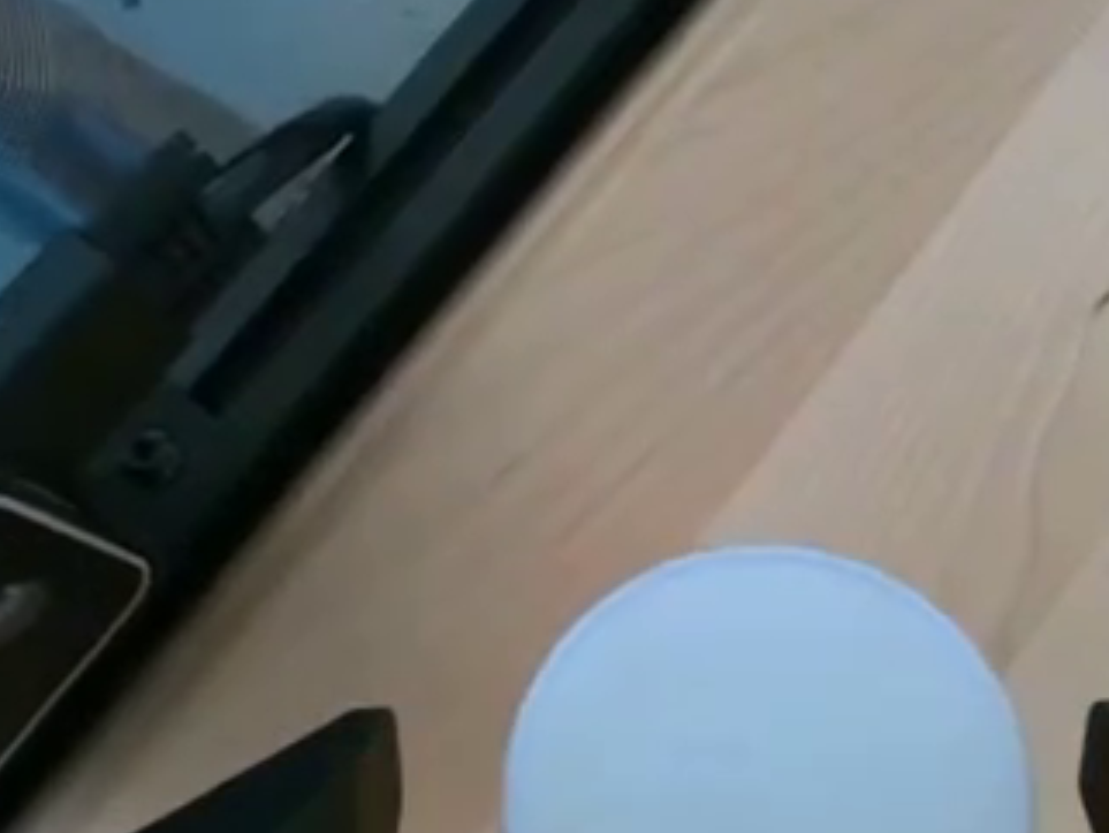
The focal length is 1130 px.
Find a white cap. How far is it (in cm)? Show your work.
Position in the image: (772, 803)
Edges: (506, 815), (1031, 815)
Apparent size = 1031 - 506 = 525 px
Physical size ~ 4.3 cm
Distance = focal length * physical size / apparent size = 1130 * 4.3 / 525 = 9.3 cm
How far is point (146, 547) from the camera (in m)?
0.157
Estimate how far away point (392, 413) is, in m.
0.169
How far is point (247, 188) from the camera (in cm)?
14.2
